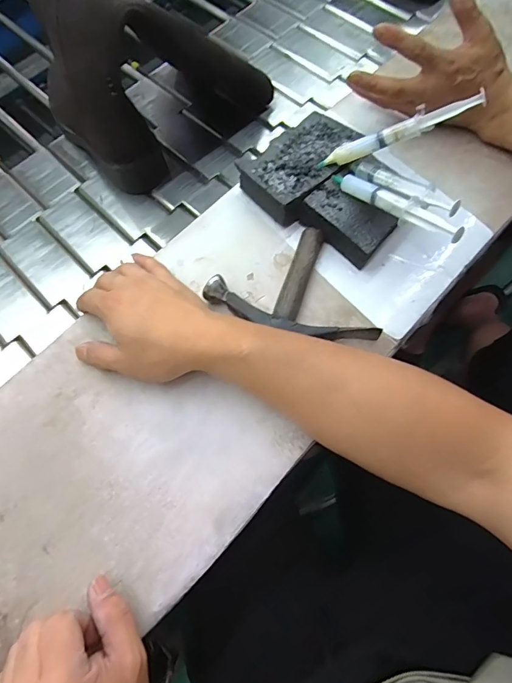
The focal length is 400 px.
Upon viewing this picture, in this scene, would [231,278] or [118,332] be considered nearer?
[118,332]

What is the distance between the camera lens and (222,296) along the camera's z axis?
388 mm

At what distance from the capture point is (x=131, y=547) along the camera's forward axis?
333 mm

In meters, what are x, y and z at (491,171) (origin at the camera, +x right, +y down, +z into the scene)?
(0.276, -0.199, 0.471)

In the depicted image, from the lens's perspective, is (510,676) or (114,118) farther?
(114,118)

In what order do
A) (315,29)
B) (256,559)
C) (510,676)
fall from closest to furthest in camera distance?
(510,676), (256,559), (315,29)

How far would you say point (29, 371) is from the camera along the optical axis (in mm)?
391

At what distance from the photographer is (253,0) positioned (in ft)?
2.238

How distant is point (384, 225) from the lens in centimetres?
39.8

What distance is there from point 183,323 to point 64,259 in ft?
0.860

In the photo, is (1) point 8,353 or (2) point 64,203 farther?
(2) point 64,203

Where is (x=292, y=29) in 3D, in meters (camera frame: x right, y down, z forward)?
(0.060, -0.505, 0.652)

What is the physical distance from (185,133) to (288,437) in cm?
46.3

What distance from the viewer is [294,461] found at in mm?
354

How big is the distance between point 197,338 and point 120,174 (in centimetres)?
31.7

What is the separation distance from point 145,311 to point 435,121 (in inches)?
12.27

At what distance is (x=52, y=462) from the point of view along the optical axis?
14.07 inches

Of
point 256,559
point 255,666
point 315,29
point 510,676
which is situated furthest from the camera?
point 315,29

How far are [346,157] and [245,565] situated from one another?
1.576 ft

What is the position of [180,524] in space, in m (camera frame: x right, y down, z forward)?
(-0.063, 0.154, 0.338)

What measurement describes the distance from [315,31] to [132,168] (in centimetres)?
41.0

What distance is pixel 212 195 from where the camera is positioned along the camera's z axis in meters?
0.530

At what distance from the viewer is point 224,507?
0.341 meters
